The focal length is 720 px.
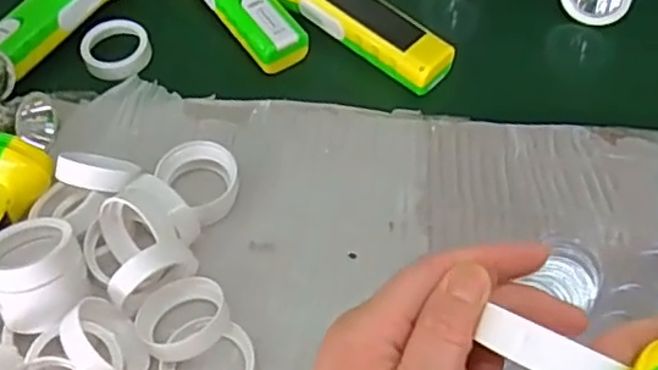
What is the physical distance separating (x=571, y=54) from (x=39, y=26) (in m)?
0.41

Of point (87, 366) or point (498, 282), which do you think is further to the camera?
point (87, 366)

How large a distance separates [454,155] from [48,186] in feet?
0.88

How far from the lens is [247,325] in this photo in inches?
16.69

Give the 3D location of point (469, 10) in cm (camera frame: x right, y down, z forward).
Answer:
(11.7, -14.6, 59.8)

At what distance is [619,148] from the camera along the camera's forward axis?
479 mm

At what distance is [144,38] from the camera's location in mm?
541

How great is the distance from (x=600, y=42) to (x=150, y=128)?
35.2 centimetres

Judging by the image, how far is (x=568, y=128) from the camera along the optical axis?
1.598 feet

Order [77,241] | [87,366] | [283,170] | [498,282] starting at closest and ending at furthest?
[498,282] < [87,366] < [77,241] < [283,170]

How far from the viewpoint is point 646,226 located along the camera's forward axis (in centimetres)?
44.8

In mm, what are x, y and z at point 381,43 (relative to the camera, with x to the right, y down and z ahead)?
(37, -101, 512)

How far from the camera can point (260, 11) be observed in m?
0.53

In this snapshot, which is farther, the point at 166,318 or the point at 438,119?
the point at 438,119

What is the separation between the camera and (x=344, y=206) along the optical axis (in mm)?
467

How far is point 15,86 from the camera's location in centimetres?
52.1

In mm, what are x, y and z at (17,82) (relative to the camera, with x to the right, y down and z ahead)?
(-231, -76, 527)

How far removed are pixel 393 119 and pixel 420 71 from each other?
0.126 feet

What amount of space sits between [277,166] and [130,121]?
0.11 metres

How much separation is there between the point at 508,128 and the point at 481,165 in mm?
36

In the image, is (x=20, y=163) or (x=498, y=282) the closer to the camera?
(x=498, y=282)

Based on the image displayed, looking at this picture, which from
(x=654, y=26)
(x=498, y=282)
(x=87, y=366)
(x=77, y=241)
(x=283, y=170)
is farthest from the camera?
(x=654, y=26)

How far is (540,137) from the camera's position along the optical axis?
48.5cm
